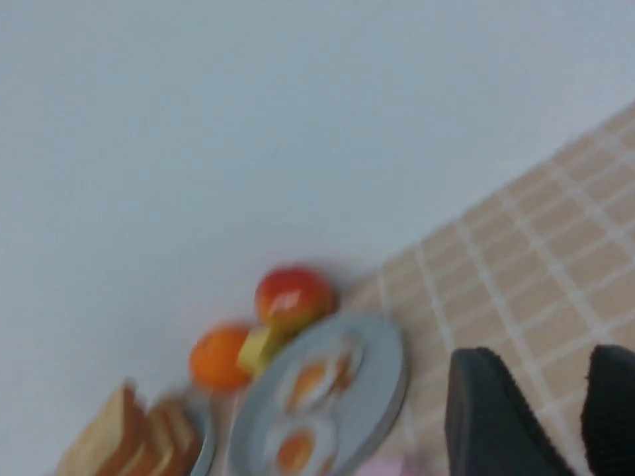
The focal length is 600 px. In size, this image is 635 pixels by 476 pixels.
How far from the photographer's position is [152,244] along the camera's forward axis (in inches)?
24.13

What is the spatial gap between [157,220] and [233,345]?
0.149 metres

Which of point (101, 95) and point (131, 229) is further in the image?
point (131, 229)

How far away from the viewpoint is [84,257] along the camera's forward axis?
0.619 metres

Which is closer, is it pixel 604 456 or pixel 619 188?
pixel 604 456

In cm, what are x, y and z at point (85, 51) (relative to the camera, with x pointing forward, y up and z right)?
(51.5, 16.0, -19.9)

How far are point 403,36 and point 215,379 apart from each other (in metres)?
0.379

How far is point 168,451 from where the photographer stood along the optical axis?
546 millimetres

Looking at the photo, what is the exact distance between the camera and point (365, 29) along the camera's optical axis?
515 mm

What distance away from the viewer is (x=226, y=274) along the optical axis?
63.4cm

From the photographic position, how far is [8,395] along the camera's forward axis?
0.712m

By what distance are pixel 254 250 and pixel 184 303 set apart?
0.345 ft

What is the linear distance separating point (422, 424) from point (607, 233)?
0.190 metres

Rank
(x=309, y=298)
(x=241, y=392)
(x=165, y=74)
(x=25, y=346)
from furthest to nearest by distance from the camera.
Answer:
1. (x=25, y=346)
2. (x=241, y=392)
3. (x=309, y=298)
4. (x=165, y=74)

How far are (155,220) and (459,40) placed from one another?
331 millimetres

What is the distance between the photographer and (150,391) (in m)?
0.721

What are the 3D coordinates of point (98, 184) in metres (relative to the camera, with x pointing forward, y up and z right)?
(0.577, 0.052, -0.211)

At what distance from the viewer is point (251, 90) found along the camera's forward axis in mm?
536

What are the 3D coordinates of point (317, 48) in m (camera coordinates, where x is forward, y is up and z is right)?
(0.521, 0.163, 0.000)

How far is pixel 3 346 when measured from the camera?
2.219ft

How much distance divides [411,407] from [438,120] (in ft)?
0.865

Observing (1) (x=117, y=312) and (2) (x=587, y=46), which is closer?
(2) (x=587, y=46)

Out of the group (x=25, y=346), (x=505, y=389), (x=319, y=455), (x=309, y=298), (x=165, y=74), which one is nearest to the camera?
(x=505, y=389)
